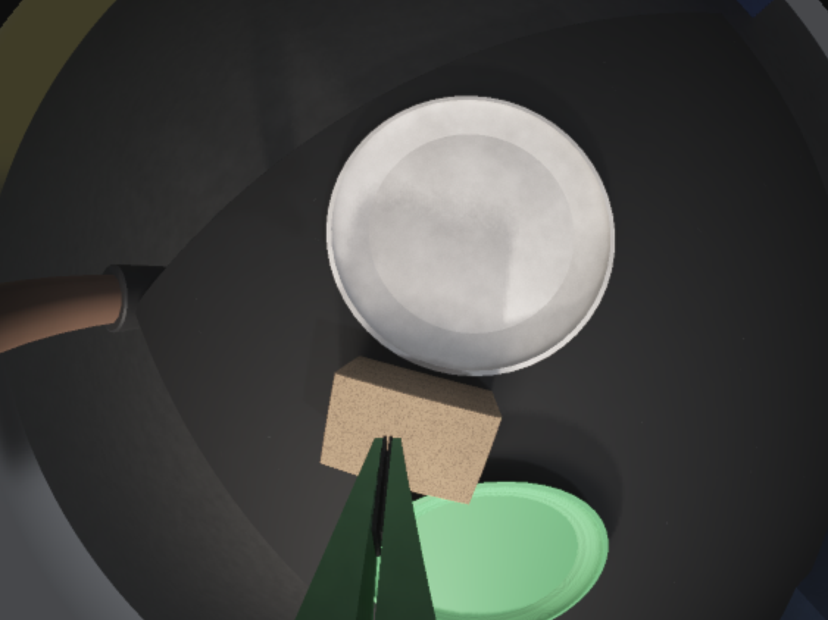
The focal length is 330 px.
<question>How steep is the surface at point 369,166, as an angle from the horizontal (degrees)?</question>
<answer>around 25°</answer>
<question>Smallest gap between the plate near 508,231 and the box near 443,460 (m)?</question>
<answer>around 0.01m</answer>
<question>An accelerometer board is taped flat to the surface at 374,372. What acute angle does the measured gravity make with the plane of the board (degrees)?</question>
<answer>around 0°</answer>
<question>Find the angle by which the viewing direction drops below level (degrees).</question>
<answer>around 83°</answer>
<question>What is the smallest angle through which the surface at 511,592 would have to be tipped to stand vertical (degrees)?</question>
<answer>around 90°</answer>
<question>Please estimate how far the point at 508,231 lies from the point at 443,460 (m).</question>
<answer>around 0.18m</answer>
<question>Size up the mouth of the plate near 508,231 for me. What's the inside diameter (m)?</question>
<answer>around 0.23m</answer>
